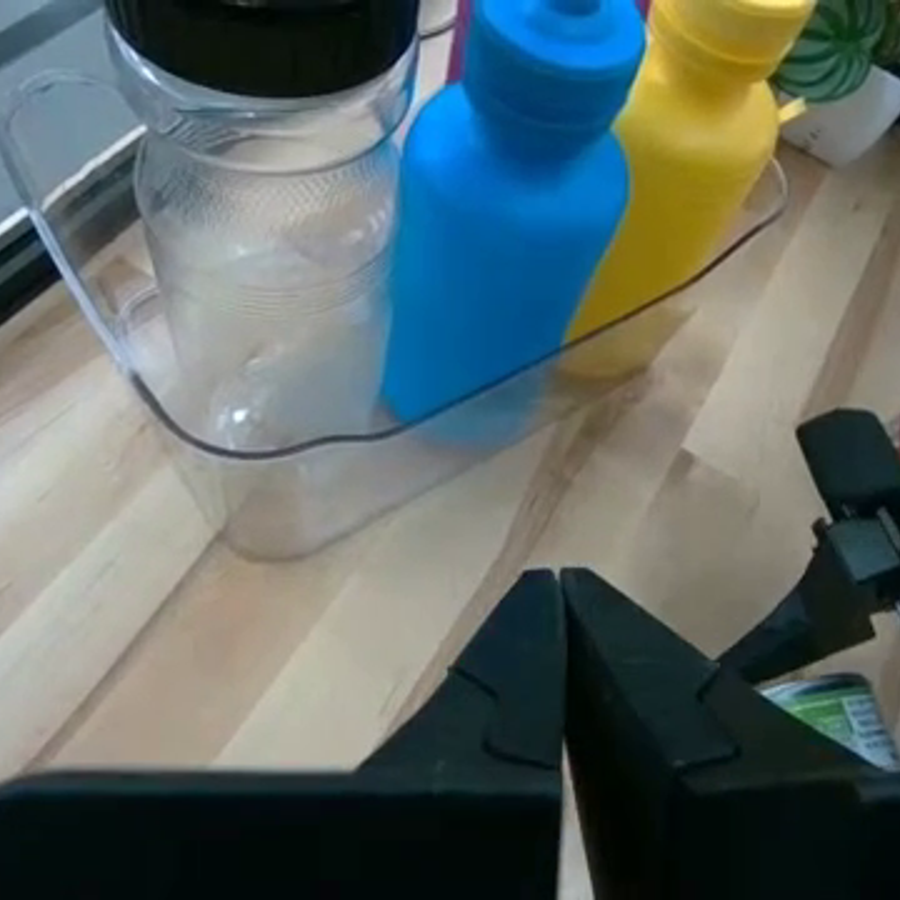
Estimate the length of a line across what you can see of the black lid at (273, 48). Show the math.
Actual size ≈ 5.5 cm
Endpoints: (133, 48), (406, 48)
Size in the image = 406 − 133 = 273 px
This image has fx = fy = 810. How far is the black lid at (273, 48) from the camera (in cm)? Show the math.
Depth = focal length × actual size / size in the image = 810 × 5.5 / 273 = 16.3 cm
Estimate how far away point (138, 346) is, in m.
0.343
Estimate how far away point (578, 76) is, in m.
0.202
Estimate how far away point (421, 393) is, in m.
0.320
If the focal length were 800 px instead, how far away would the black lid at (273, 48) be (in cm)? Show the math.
Depth = focal length × actual size / size in the image = 800 × 5.5 / 273 = 16.1 cm
